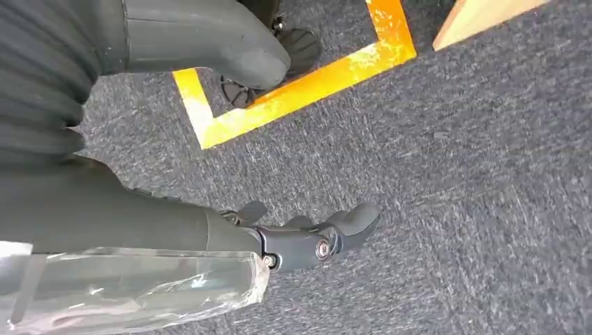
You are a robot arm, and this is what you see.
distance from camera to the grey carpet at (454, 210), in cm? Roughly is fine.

57 centimetres, roughly.

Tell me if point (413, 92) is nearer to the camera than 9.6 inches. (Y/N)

N

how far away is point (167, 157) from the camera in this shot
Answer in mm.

723 millimetres, roughly.

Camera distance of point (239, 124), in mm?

About 664 millimetres from the camera.

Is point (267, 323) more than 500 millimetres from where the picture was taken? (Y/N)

Y

